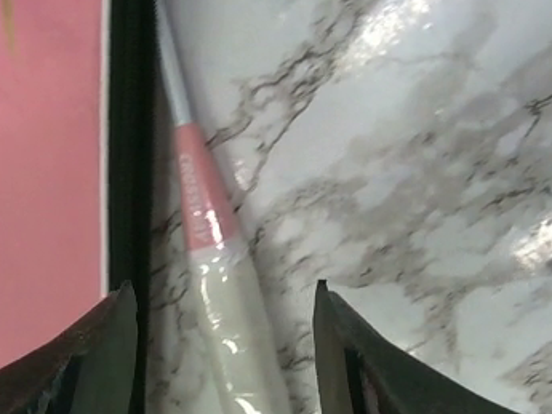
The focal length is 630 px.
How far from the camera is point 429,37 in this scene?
0.731 ft

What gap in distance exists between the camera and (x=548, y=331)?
22.7 cm

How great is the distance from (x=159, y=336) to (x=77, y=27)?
0.125 m

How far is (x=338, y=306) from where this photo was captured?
0.136 metres

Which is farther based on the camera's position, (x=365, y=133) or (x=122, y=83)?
(x=365, y=133)

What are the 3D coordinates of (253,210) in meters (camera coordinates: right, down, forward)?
(-0.009, 0.001, 0.243)

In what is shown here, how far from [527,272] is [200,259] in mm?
117

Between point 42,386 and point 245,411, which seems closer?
point 42,386

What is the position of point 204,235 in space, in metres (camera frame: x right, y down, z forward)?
(-0.026, 0.010, 0.226)

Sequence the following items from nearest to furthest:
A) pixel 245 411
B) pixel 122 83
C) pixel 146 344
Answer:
pixel 122 83
pixel 245 411
pixel 146 344

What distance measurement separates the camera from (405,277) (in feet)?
0.771

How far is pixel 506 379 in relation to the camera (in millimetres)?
232

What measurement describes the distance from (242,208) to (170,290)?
0.046 m

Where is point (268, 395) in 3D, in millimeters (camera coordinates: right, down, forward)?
(-3, 70, 230)

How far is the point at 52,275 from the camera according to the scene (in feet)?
0.738

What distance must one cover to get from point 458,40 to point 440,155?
4.0 cm

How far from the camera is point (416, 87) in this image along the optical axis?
8.89 inches

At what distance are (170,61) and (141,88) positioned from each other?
2.2cm

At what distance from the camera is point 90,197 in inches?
8.53

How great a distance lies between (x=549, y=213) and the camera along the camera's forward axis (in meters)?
0.223

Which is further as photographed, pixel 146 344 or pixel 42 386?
pixel 146 344

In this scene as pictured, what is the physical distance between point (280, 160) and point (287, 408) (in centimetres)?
9.4

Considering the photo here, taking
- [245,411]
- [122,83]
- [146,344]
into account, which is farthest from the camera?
[146,344]
